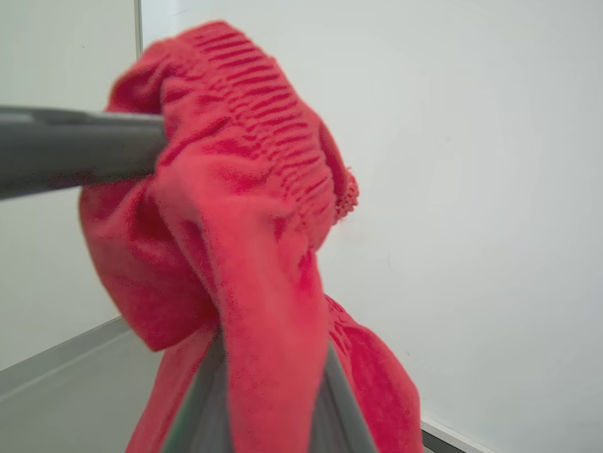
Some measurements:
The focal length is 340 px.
### Could you estimate how far the spot at pixel column 301, row 37 is from the camera? Report lengths in mm. Return JSON.
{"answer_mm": 579}

### Would you say the spot at pixel column 432, row 70 lies more than 400 mm from where the camera is? Return JSON.
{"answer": true}

### From this vantage point, how far off is the spot at pixel column 458, row 88? Report lengths in mm. Return JSON.
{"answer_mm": 467}

### What is the Euclidean distance between the spot at pixel column 442, row 169 and the spot at pixel column 301, row 37? Report lengths in mm. Return JSON.
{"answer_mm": 318}

### How far away does the spot at pixel column 466, row 310 sit from the point where this was shot? Report lengths in mm. Return JSON.
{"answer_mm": 508}

### The spot at pixel column 458, row 88 to the spot at pixel column 466, row 310, how far? Report lengths in mm. Return JSON.
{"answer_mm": 311}

### For this image, determine the depth of the spot at pixel column 431, row 9. Report lengths in mm. Return JSON.
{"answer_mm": 466}

### Depth estimate for the spot at pixel column 442, row 169, please. Report lengths in mm. Return JSON.
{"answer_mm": 495}

